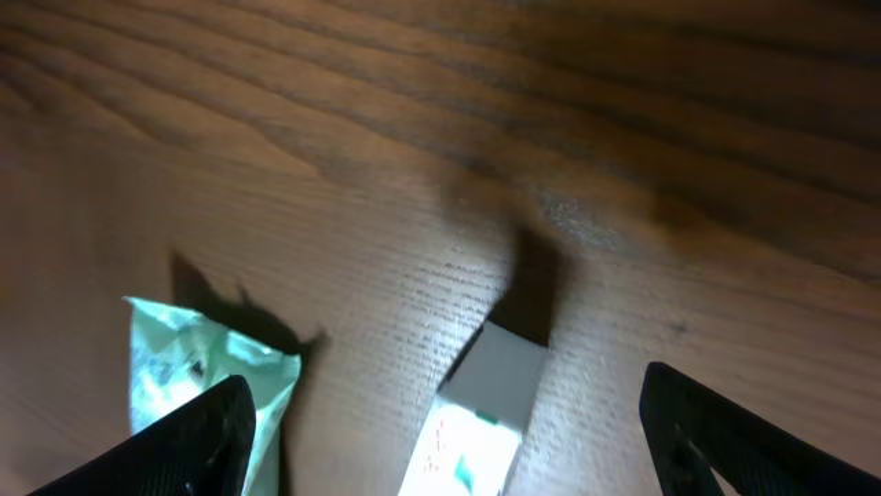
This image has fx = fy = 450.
Q1. Measure the sideways offset of the pale green packet from the jaws. A rough figure will do. Spell it out.
A1. Ten centimetres to the left.

Q2. Is the pale green packet beyond where the jaws end up after a 12 centimetres advance along their pointing direction?
A2. No.

